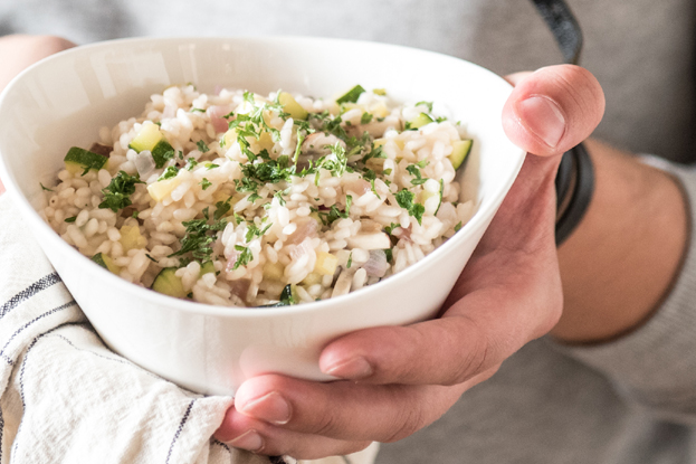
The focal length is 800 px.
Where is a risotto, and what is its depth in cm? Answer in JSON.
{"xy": [261, 192], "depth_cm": 27.6}
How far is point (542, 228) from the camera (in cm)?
30.9
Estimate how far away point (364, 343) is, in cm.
23.1
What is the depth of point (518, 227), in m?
0.315
